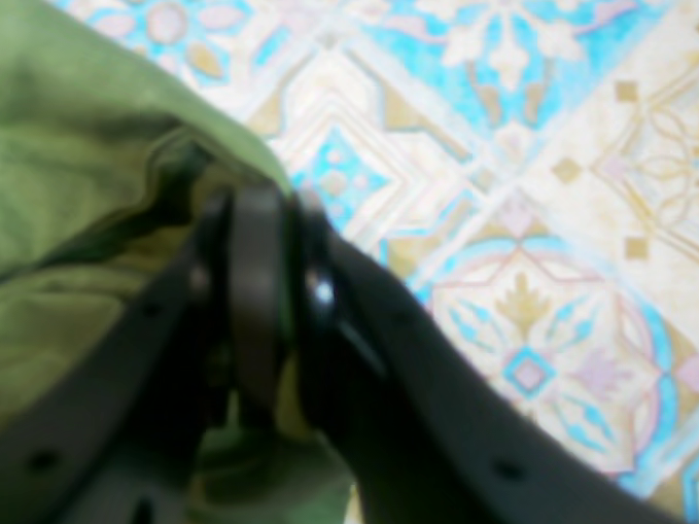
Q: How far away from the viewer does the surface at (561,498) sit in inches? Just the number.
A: 2
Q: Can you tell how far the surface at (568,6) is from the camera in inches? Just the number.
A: 8
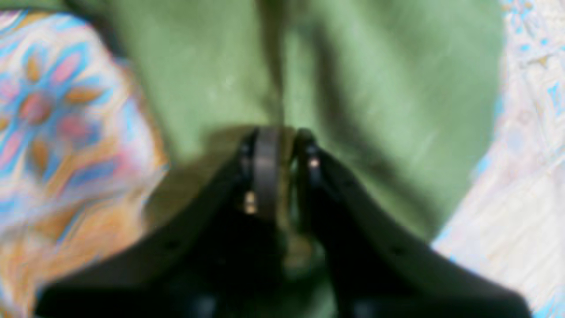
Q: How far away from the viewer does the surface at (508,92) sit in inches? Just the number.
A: 7
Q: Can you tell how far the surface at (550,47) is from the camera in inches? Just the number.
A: 8
